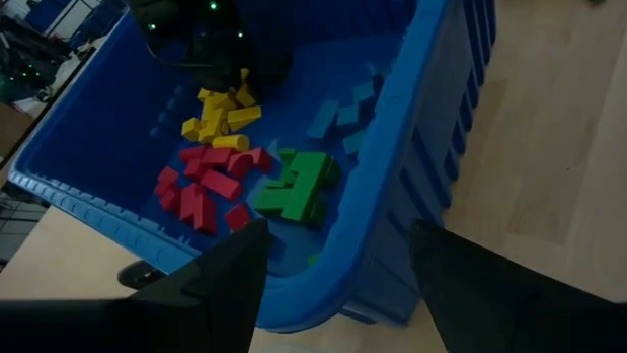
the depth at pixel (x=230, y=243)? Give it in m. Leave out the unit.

0.083

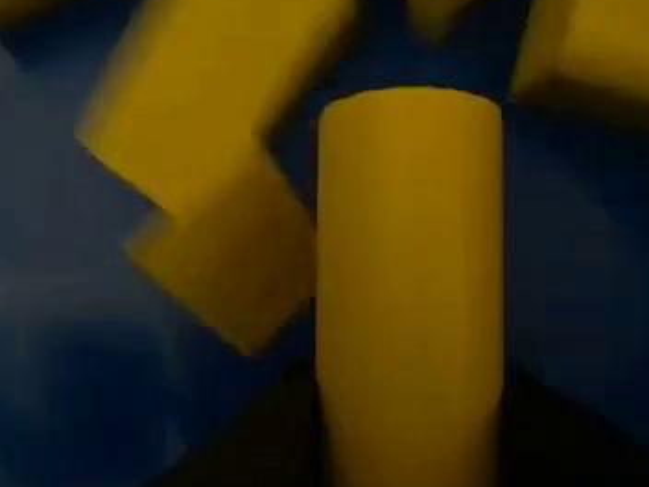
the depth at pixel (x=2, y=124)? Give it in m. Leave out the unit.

0.131

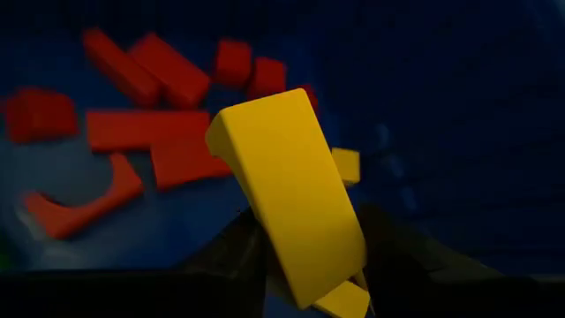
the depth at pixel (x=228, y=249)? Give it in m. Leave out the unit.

0.066

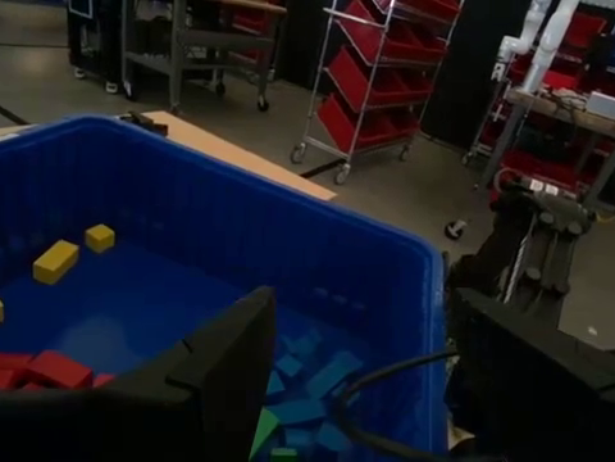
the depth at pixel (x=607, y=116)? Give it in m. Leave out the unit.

2.077

